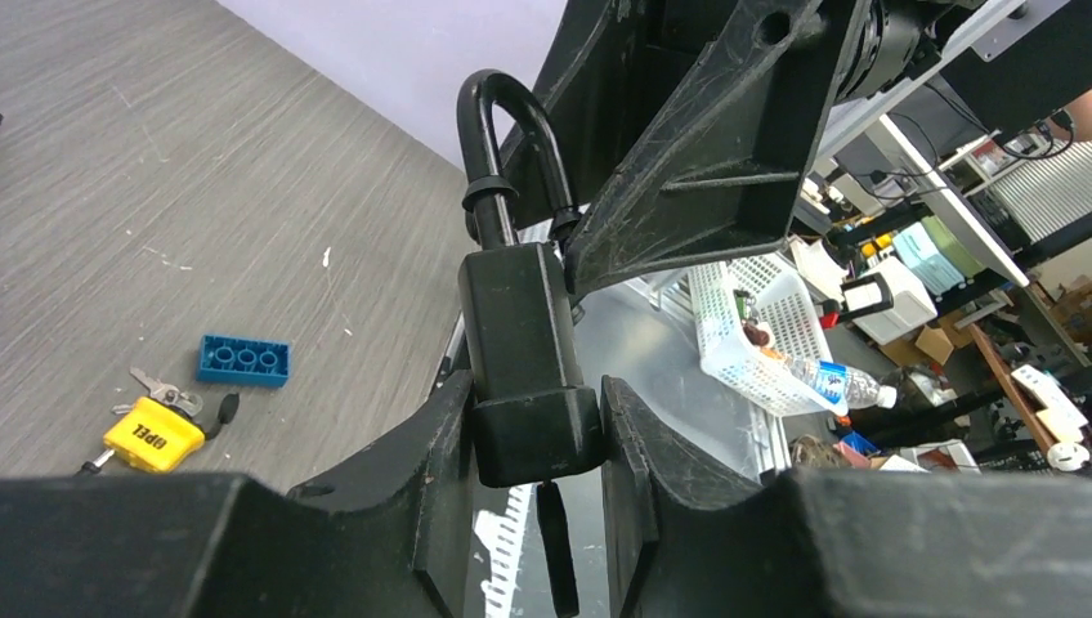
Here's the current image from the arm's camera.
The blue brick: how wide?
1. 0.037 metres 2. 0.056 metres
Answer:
1
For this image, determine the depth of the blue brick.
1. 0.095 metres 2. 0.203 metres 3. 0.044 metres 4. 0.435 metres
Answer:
4
